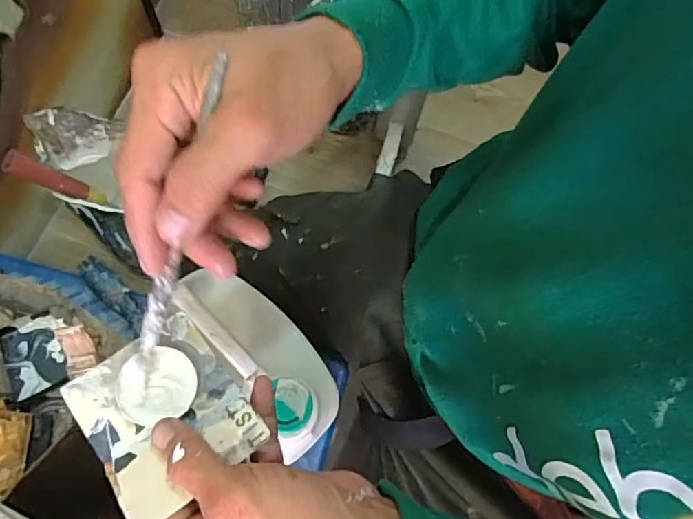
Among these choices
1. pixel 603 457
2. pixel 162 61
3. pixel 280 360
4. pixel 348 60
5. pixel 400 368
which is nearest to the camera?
pixel 162 61

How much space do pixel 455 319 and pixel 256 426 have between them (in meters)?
0.181

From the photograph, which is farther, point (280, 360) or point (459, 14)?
point (280, 360)

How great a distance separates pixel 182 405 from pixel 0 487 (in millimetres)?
310

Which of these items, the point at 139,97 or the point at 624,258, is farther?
the point at 624,258

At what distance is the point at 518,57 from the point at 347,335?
0.343m

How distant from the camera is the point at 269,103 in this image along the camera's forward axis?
0.215 m

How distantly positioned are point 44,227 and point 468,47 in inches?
27.79

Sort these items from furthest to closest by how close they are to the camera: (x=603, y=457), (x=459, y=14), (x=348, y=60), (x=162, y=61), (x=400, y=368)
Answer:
(x=400, y=368) > (x=459, y=14) > (x=603, y=457) > (x=348, y=60) > (x=162, y=61)

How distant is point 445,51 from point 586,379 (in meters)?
0.192

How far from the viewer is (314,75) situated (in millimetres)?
230

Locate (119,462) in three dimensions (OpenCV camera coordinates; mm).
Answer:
(-116, 104, 279)

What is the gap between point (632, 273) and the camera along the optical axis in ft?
0.823

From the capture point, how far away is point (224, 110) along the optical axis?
0.212 meters

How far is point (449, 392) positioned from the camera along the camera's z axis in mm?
415

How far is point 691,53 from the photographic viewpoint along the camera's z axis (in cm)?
21.1

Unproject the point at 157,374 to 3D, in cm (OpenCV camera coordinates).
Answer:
(-10.2, 6.2, 29.6)

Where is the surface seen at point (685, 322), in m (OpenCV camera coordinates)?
(0.137, 0.026, 0.226)

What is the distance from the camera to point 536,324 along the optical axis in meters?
0.319

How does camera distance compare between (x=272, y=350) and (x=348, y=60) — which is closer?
(x=348, y=60)

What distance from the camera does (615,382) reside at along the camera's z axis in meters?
0.262

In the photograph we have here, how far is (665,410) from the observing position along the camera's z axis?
0.238 metres

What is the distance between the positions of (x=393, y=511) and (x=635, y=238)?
6.58 inches
